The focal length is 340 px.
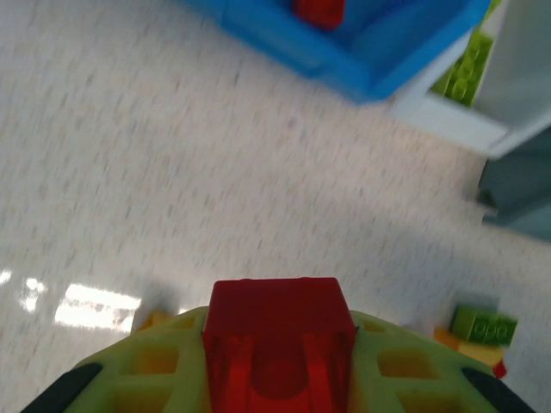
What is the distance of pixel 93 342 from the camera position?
0.237m

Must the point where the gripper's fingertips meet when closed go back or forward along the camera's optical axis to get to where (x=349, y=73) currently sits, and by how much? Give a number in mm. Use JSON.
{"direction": "forward", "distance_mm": 111}

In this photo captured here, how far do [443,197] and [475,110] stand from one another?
0.273 ft

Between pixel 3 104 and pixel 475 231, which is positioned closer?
pixel 3 104

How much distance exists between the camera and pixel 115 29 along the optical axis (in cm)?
21.0

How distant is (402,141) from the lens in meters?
0.290

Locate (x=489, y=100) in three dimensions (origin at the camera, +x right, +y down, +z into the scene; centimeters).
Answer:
(19.3, -9.6, 30.0)

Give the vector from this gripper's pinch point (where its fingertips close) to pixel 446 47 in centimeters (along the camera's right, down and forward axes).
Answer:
(8.9, -11.8, 8.2)

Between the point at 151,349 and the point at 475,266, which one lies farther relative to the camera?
the point at 475,266

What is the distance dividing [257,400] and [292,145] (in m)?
0.209

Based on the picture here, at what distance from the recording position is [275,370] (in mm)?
70

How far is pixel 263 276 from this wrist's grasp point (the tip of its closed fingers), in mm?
179

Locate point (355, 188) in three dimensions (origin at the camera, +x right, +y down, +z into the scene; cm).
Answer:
(6.8, -1.5, 28.3)

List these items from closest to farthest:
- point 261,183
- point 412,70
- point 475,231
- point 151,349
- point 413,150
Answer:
point 151,349
point 412,70
point 261,183
point 413,150
point 475,231

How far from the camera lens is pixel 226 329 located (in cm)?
7.0

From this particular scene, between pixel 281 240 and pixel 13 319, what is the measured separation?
0.191 m

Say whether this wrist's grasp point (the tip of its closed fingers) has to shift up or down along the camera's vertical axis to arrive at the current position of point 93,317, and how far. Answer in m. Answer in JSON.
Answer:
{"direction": "down", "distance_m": 0.045}

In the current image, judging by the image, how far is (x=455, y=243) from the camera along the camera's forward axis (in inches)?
12.93

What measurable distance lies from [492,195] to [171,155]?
0.282 metres

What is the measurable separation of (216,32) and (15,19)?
0.384 ft

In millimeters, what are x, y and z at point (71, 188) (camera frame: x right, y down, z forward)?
(-133, -12, 217)

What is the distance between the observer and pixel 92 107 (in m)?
0.213

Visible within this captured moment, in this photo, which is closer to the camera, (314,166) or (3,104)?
(3,104)

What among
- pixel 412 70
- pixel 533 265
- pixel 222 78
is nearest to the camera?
pixel 412 70

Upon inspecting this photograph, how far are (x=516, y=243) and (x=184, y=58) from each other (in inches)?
14.66

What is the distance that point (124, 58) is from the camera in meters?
0.214

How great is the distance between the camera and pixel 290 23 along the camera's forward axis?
0.614 ft
